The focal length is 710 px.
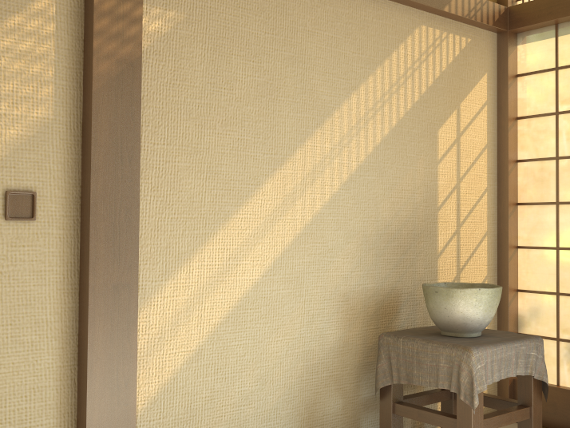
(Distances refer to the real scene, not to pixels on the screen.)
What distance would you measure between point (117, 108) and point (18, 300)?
74 centimetres

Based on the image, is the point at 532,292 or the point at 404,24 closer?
the point at 404,24

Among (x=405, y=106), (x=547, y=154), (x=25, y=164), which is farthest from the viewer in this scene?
(x=547, y=154)

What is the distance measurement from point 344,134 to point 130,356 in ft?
4.73

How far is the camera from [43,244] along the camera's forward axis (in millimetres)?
2451

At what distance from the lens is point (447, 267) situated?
3800 millimetres

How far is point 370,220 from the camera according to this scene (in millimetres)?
3440

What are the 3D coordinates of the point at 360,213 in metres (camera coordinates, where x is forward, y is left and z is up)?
(3.39, -0.36, 0.00)

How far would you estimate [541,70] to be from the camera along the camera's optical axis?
13.0 ft

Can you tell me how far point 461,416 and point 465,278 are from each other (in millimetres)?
1133

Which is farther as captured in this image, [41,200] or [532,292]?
[532,292]

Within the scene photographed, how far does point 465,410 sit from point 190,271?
1.25m

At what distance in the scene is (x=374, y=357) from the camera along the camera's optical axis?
344cm

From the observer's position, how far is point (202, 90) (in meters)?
2.85

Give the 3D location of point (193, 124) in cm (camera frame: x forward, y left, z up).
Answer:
(282, 36, 35)

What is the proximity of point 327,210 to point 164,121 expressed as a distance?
91cm

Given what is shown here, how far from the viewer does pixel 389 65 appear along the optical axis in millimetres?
3534

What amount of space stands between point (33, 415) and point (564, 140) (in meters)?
3.00

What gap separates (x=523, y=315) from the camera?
405 centimetres

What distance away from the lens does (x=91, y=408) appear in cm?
247

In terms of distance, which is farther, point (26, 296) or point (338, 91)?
point (338, 91)

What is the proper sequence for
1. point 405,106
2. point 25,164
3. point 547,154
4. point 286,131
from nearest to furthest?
point 25,164 < point 286,131 < point 405,106 < point 547,154

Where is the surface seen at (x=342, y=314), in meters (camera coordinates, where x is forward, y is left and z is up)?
(3.31, -0.27, -0.47)
